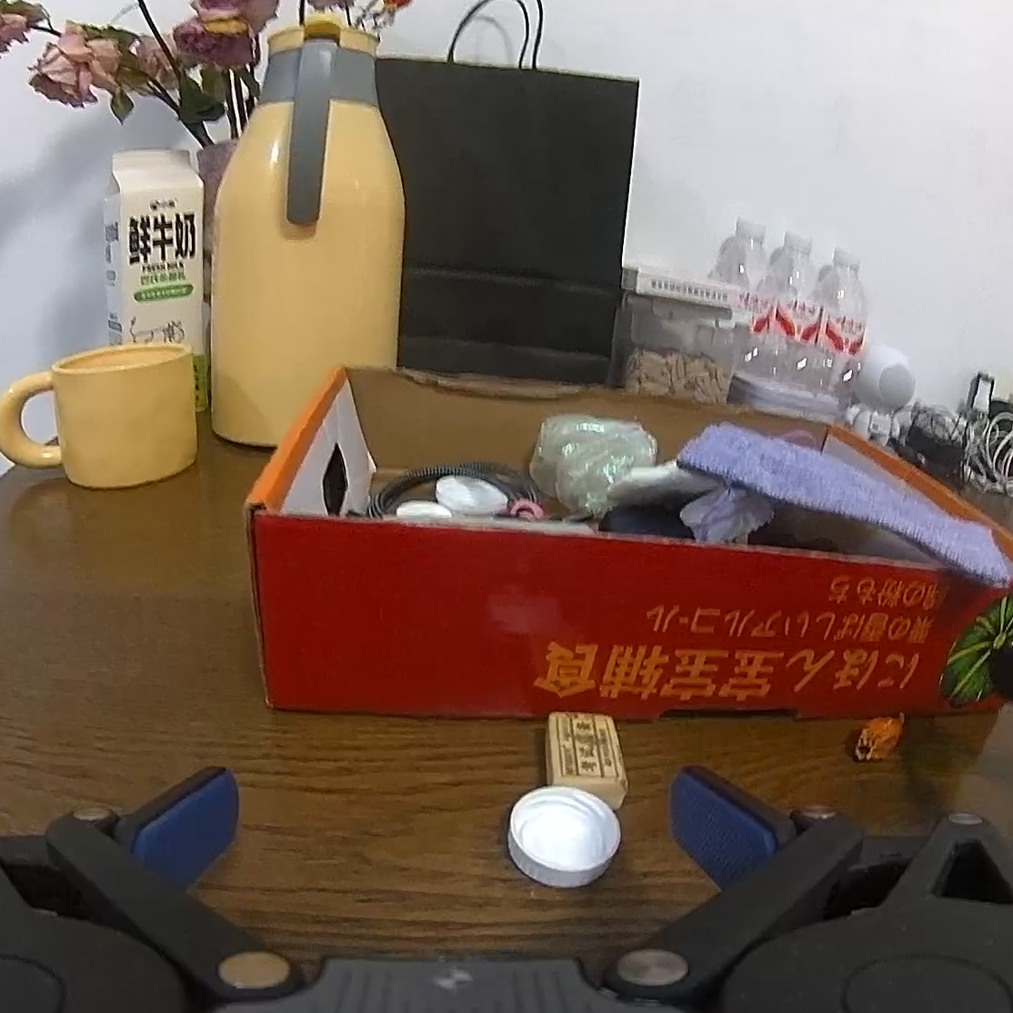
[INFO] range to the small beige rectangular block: 0.200 m
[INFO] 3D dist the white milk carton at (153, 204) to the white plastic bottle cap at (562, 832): 0.531 m
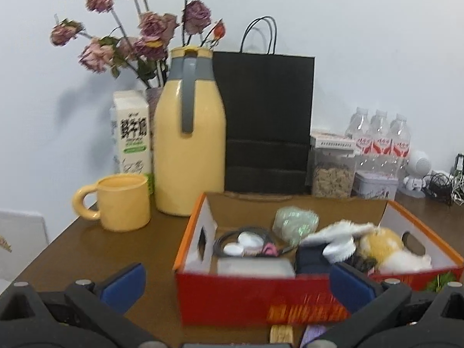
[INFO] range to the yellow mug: 0.444 m
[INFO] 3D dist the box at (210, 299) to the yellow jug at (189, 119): 0.304 m
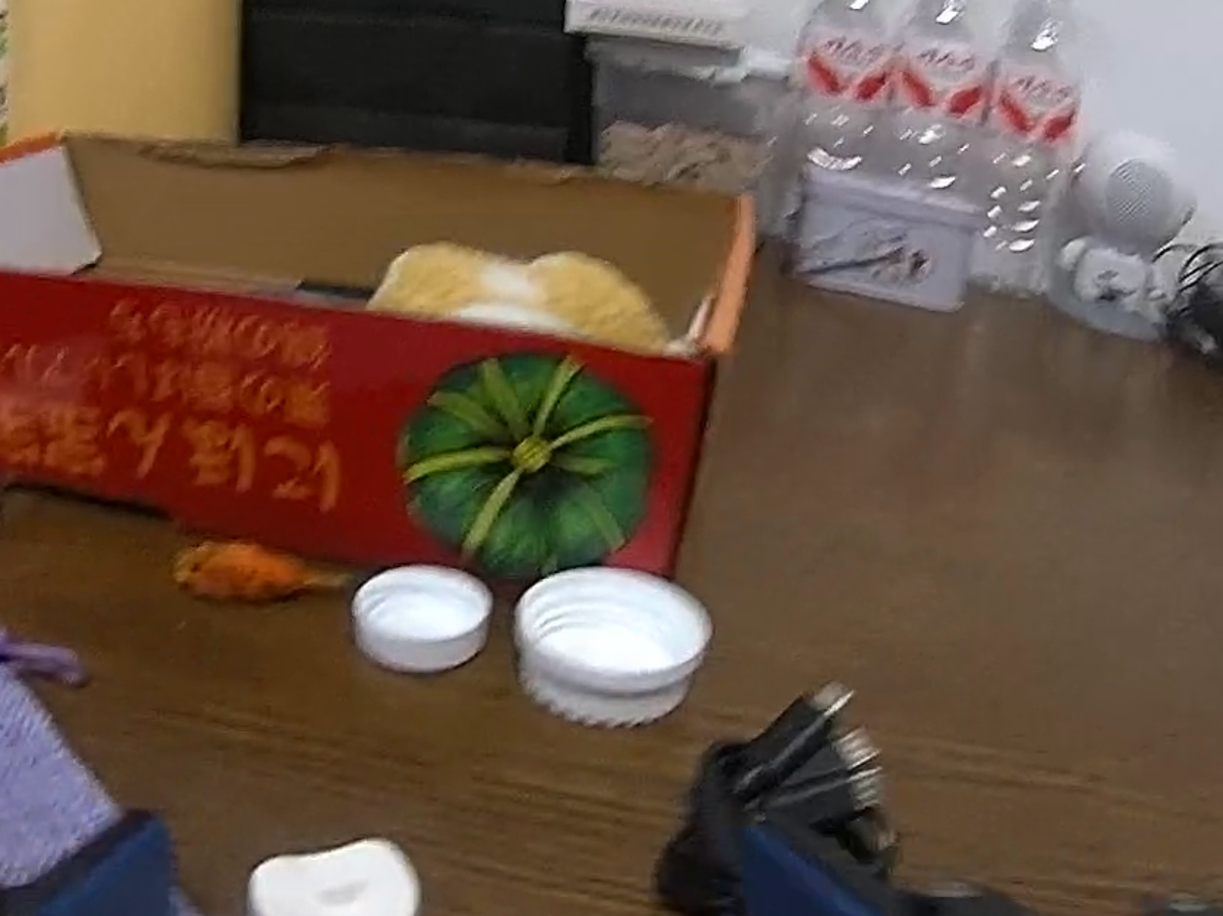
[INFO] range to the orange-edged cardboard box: 0.257 m
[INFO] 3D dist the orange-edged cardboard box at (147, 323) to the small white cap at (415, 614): 0.098 m
